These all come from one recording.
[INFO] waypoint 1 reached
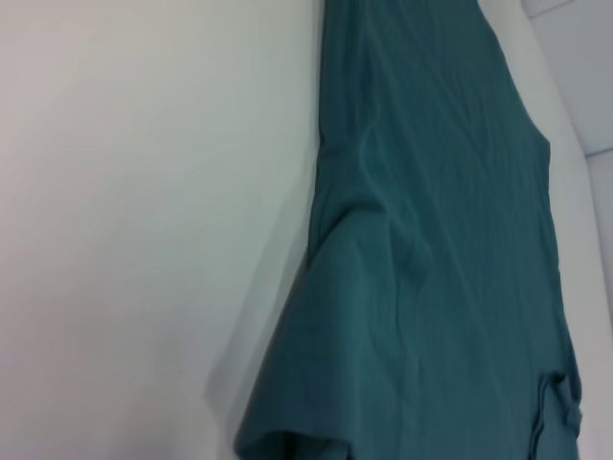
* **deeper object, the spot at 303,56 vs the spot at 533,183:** the spot at 533,183
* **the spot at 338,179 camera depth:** 30.5 centimetres
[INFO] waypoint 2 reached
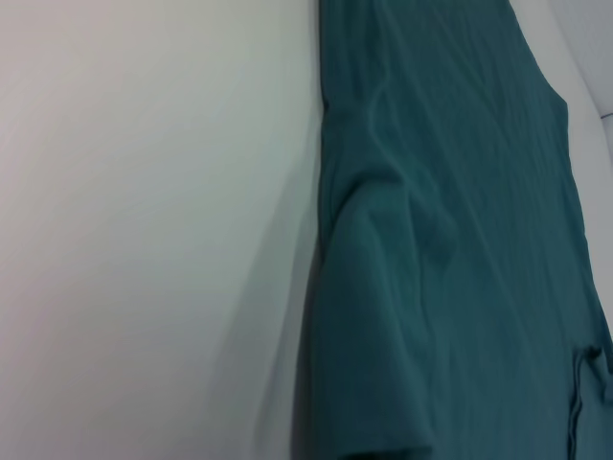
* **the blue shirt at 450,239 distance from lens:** 32.3 centimetres
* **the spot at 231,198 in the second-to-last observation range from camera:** 23.9 centimetres
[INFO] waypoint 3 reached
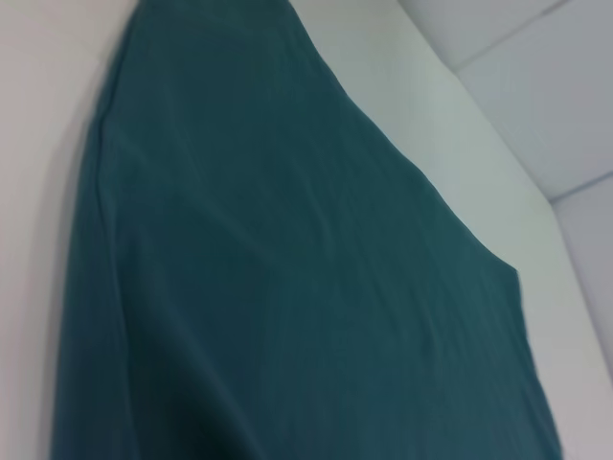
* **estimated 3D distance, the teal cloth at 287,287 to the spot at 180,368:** 10.0 centimetres
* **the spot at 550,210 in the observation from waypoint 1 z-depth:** 76.1 centimetres
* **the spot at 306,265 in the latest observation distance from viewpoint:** 35.1 centimetres
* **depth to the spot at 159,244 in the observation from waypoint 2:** 17.2 centimetres
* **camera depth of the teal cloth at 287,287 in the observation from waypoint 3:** 32.6 centimetres
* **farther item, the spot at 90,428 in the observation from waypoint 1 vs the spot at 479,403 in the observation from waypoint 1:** the spot at 479,403 in the observation from waypoint 1
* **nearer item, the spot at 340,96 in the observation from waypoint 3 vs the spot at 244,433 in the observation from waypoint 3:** the spot at 244,433 in the observation from waypoint 3
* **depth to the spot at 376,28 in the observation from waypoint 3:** 68.6 centimetres
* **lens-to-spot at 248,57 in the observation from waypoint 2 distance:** 23.5 centimetres
